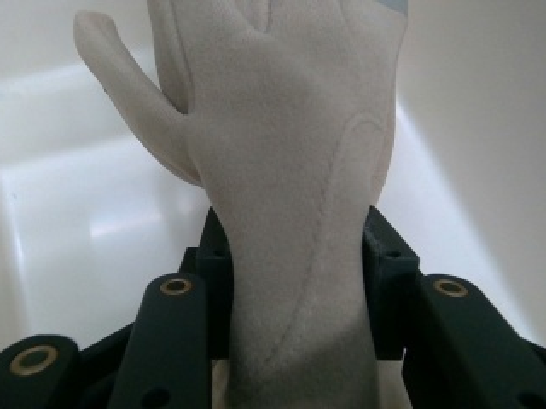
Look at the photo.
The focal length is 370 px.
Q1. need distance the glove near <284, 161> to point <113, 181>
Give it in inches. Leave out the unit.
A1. 5

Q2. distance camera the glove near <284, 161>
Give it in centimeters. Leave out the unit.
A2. 9

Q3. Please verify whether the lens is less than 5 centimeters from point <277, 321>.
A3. nope

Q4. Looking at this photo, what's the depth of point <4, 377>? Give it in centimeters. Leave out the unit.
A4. 5

